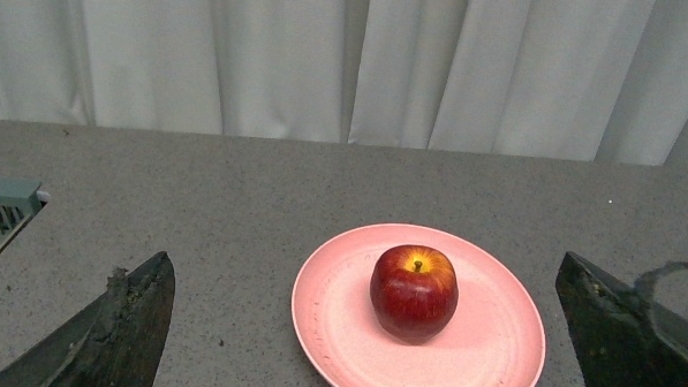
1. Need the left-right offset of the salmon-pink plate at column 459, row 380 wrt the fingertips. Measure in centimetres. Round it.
11 cm to the right.
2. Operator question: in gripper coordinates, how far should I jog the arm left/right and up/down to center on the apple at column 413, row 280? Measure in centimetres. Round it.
7 cm to the right; 20 cm down.
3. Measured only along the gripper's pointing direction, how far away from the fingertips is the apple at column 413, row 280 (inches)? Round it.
~8 in.
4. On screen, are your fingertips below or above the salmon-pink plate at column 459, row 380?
Above.
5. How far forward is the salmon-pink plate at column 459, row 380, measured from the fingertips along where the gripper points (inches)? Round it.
~7 in.
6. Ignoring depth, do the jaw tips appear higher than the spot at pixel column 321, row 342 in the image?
Yes.
